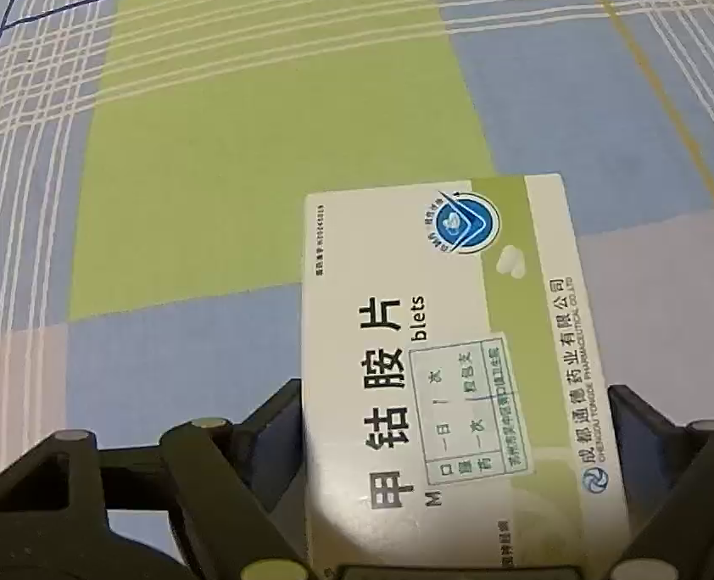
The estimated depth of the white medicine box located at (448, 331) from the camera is 14.6 centimetres.
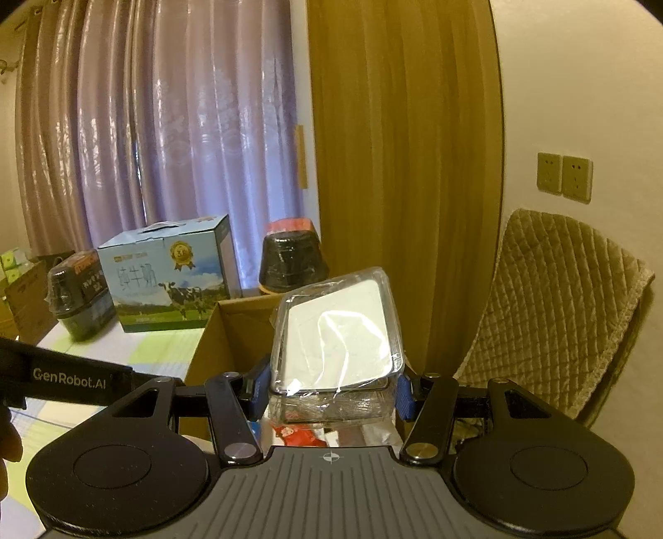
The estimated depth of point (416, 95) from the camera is 60.8 centimetres.
